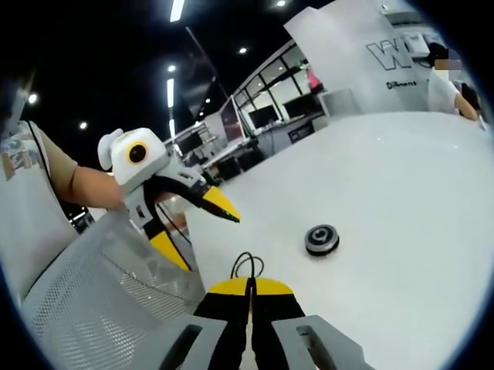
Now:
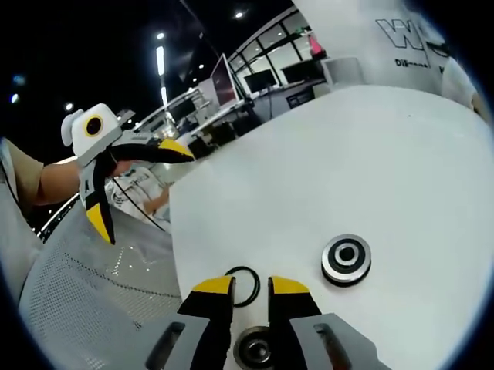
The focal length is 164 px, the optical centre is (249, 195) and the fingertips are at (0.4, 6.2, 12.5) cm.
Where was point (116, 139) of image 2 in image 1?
[162, 168]
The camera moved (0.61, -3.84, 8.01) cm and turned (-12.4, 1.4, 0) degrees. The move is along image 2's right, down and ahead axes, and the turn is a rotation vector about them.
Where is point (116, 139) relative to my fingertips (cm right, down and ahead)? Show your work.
Match in image 1: (162, 168)
Lens distortion: too large to triangulate
Estimated depth ~ 16.3 cm
Right of the camera ~ -18.5 cm
Down from the camera ~ -7.8 cm
From the fingertips = (right, down, depth) - fingertips = (-18.5, -7.8, 16.3) - (0.4, 6.2, 12.5) = (-18.9, -14.0, 3.8) cm
Is that point where the fingertips would close? no
